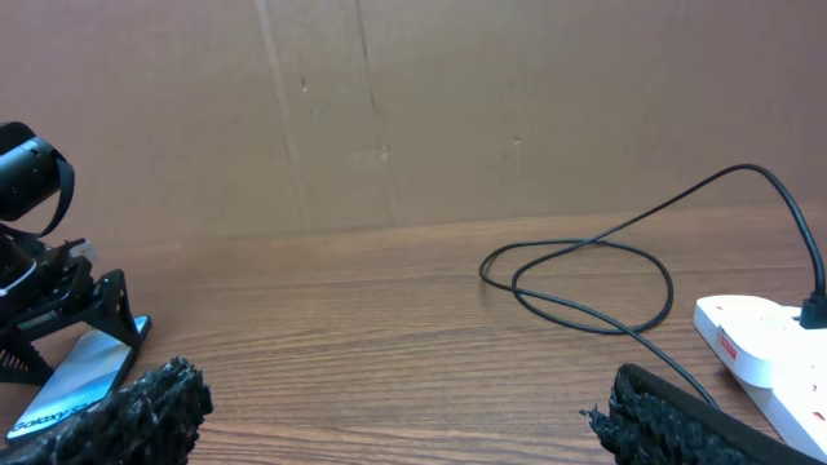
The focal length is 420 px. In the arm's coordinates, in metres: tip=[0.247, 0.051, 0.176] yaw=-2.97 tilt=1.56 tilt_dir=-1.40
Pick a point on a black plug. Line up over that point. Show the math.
Black plug: at (814, 308)
Going straight down, the gripper lands: below the picture
Offset right in the picture ≈ 0.245 m
Offset up in the picture ≈ 0.152 m
Picture right, in the arm's axes = (cos(yaw), sin(yaw)) = (cos(-2.97), sin(-2.97)) = (-0.985, -0.171)
Picture up, in the arm's axes = (-sin(yaw), cos(yaw)) = (0.171, -0.985)
Move = offset right × picture right + offset up × picture up = 0.245 × (-0.985, -0.171) + 0.152 × (0.171, -0.985) = (-0.215, -0.192) m
Goal = tip + move = (0.247, 0.051) + (-0.215, -0.192) = (0.032, -0.141) m
Distance to move = √((-0.215)² + (-0.192)²) = 0.288 m
Lined up before moving (within 0.02 m)? 0.288 ≥ 0.02, so no
